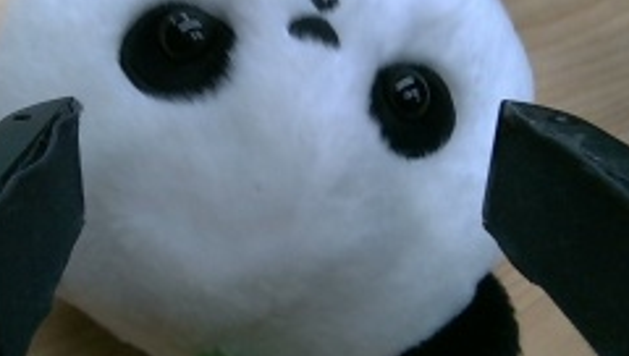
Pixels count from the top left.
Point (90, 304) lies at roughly 0.13 m from the camera.
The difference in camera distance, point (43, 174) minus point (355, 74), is -0.04 m.
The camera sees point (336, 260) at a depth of 0.12 m.
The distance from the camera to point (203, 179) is 0.11 m.
